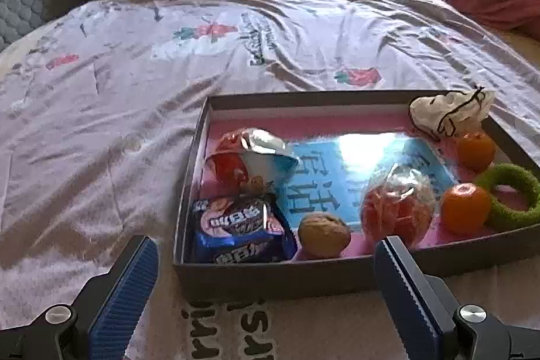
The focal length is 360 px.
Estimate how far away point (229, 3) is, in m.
0.788
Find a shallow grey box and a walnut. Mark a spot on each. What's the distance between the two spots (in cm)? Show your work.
Shallow grey box: pixel (351, 274), depth ~ 20.4 cm
Walnut: pixel (322, 234), depth ~ 22.3 cm
Gap across the image ~ 2.6 cm
Depth gap = 22.3 - 20.4 = 1.9 cm
Straight-line distance = sqrt(gap across the image**2 + depth gap**2) = sqrt(2.6**2 + 1.9**2) = 3.2 cm
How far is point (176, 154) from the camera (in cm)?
34.1
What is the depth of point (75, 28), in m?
0.684
